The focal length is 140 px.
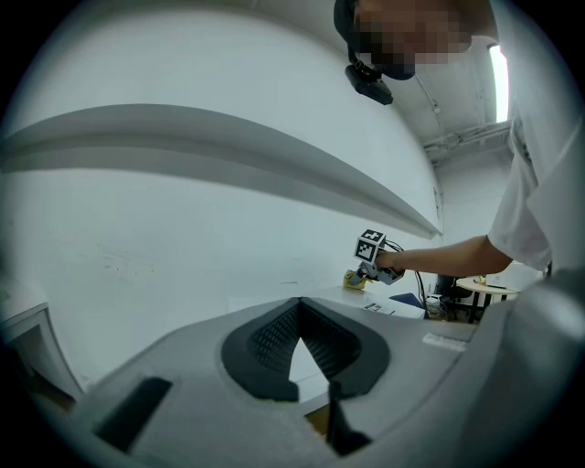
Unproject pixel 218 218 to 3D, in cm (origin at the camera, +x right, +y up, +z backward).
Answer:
(-26.0, 5.2, -44.0)

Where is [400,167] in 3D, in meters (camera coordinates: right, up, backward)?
(0.918, 0.565, -0.949)

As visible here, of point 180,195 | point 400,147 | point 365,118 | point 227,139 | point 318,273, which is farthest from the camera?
point 400,147

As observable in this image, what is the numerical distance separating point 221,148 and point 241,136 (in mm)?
90

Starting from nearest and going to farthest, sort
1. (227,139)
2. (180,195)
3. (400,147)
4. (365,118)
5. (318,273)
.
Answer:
1. (180,195)
2. (227,139)
3. (318,273)
4. (365,118)
5. (400,147)

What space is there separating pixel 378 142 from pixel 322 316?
1.171 meters

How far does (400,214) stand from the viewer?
3.786ft

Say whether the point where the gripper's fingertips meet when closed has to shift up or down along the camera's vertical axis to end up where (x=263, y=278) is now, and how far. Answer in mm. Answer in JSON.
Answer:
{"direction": "down", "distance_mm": 118}

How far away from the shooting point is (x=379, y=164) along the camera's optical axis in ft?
2.484

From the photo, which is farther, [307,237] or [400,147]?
[400,147]

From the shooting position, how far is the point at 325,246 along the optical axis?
0.654 metres

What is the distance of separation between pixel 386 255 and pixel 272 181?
0.491m

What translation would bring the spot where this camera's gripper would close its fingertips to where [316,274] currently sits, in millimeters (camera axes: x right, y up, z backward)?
(96, -140, -508)

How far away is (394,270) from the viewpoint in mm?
352

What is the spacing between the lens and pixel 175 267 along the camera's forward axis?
0.361m

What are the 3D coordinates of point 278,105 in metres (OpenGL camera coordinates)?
(-0.065, 0.519, -0.439)

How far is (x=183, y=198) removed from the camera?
382mm

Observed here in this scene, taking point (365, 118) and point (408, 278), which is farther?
point (408, 278)

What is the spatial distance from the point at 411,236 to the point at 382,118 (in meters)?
1.277

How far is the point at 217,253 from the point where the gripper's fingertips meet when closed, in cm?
41.8

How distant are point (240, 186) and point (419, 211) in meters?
1.569

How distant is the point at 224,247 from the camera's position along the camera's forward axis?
443 mm

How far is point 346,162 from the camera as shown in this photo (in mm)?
594

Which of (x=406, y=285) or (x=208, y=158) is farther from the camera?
(x=406, y=285)

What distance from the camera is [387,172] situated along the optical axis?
0.795 meters

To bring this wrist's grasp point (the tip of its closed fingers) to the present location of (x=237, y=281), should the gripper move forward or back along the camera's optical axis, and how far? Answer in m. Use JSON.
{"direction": "forward", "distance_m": 0.344}

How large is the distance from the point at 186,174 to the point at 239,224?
0.264 metres
